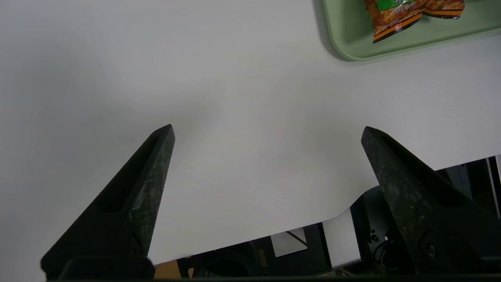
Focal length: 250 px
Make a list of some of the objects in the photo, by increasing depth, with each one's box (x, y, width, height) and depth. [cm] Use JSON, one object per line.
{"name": "brown snack packet", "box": [364, 0, 64, 43], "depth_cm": 23.4}
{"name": "green plastic tray", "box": [324, 0, 177, 61], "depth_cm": 27.2}

